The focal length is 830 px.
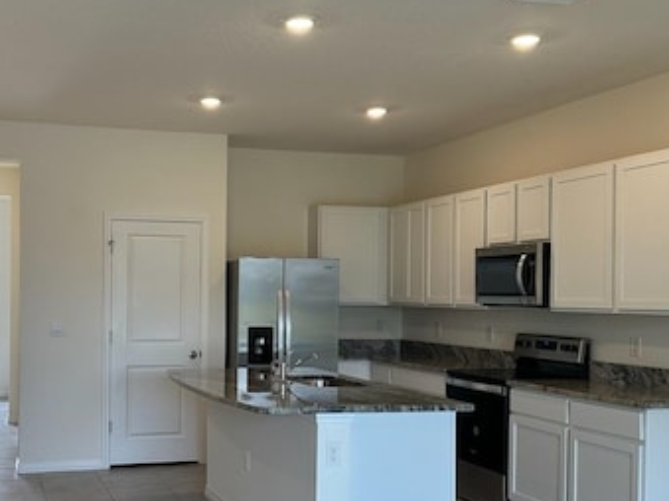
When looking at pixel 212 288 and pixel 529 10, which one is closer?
pixel 529 10

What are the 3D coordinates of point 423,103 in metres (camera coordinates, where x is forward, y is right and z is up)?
(5.77, 0.57, 0.97)

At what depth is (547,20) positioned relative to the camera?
13.5ft

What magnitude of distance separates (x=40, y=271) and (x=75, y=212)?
1.75ft

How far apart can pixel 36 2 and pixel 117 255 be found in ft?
9.79

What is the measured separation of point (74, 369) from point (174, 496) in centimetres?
137

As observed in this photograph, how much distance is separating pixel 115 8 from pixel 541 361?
3631mm

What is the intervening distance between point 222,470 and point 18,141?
2.93 metres

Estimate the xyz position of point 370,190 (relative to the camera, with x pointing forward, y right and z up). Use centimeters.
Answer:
(782, 31, 54)

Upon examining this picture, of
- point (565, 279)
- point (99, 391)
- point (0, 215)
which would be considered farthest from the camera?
point (0, 215)

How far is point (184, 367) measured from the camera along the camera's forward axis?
6.56 meters

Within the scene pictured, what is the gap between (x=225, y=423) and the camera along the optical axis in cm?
511

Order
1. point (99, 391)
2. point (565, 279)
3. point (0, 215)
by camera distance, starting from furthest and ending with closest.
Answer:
point (0, 215) → point (99, 391) → point (565, 279)

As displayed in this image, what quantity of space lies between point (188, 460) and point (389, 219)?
270 cm

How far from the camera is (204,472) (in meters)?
6.31

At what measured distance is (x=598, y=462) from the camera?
455cm

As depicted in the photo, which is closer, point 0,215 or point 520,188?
point 520,188

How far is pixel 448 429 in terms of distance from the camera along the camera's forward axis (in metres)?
4.19

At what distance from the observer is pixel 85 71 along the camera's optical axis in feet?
15.6

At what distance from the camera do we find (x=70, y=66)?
15.2ft

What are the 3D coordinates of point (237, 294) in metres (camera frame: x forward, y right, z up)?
(6.56, -0.77, -0.35)

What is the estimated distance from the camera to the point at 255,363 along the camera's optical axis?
6.58m

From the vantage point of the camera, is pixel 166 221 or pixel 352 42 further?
pixel 166 221
